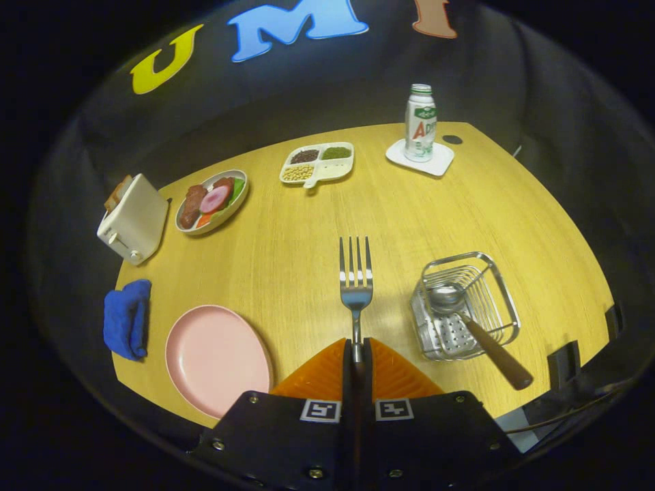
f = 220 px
Distance, the spot at 339,206 to the pink plate at 216,358?

around 35.3 centimeters

Find the depth of the spot at 194,343.

around 26.7 centimeters

How much is the distance from the counter at 396,211 to the spot at 413,380?

around 31.6 centimeters

what depth is the counter at 396,211 at

around 35.2 centimeters

Is it the spot at 499,196 or the spot at 413,380 that's farther from the camera?

the spot at 499,196

Let me know the depth of the pink plate at 216,358.

around 25.1 centimeters

How far back from the lens is the spot at 442,194?

around 35.3 centimeters

